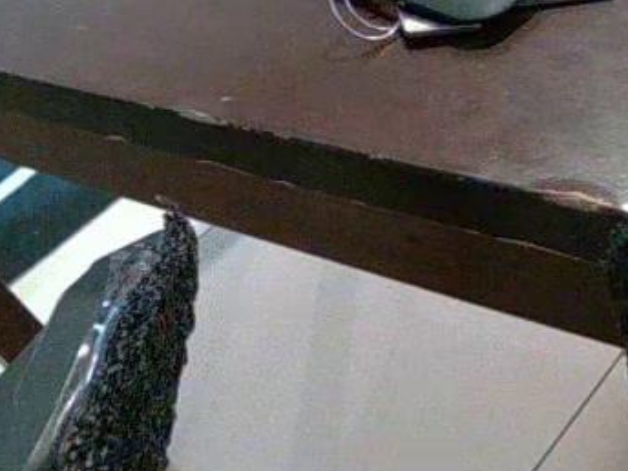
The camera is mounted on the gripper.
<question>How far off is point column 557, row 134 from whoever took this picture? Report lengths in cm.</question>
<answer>14.7 cm or so.</answer>
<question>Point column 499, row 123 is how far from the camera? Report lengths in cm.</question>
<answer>Around 15.3 cm.</answer>
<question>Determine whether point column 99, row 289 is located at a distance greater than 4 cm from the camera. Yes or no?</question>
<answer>Yes.</answer>
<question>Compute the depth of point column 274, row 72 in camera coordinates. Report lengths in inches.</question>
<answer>7.1 in or so.</answer>
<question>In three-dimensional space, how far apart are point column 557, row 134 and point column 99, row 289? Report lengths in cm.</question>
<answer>Looks like 9.9 cm.</answer>
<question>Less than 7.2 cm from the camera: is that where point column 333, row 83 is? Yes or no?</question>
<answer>No.</answer>
